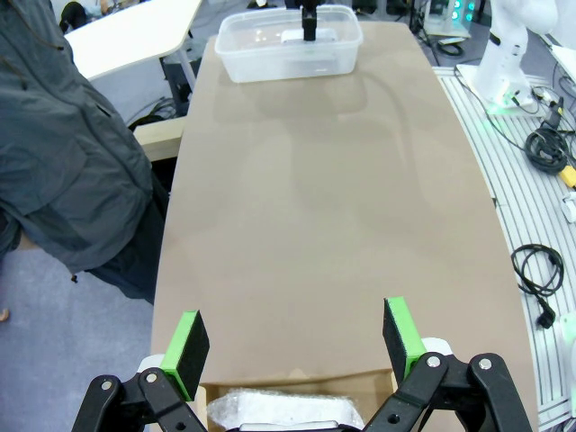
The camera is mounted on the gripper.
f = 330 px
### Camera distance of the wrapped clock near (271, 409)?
The range from the camera to the wrapped clock near (271, 409) is 33.1 centimetres.

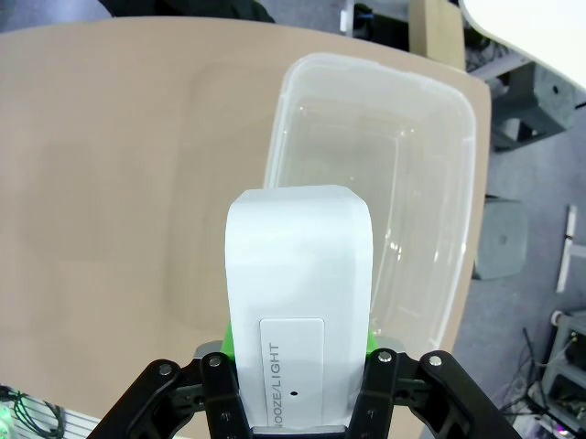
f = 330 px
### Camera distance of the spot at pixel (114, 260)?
The range from the camera to the spot at pixel (114, 260) is 38.3 centimetres.

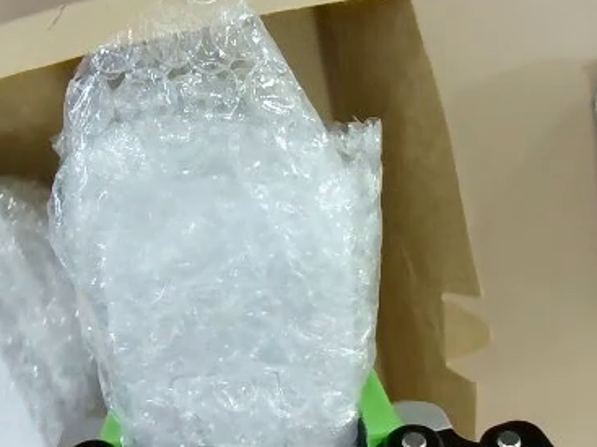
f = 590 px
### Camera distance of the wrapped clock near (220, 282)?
The range from the camera to the wrapped clock near (220, 282) is 10.3 centimetres.

